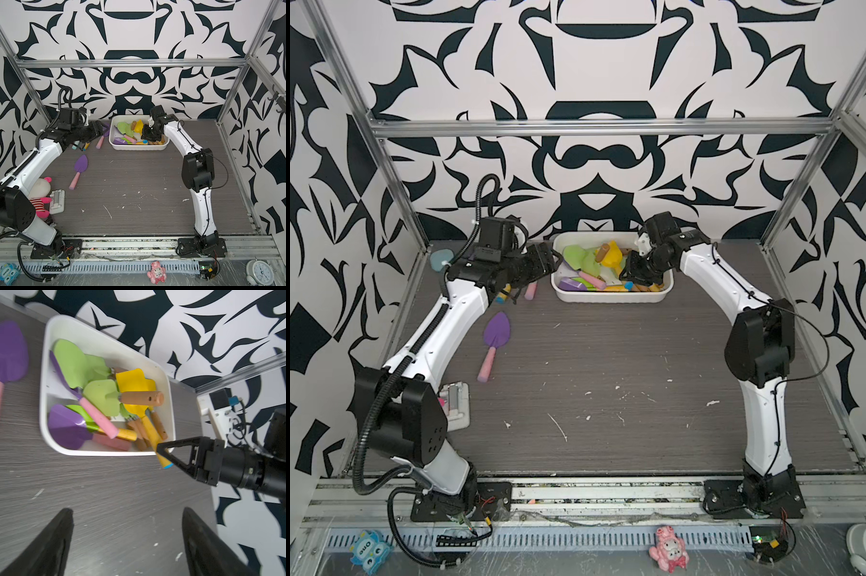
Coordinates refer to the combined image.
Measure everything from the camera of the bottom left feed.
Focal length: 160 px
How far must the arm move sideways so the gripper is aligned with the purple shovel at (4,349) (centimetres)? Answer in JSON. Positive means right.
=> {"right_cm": -21.1}
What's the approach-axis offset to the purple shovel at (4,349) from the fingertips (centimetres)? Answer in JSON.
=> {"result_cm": 24.8}
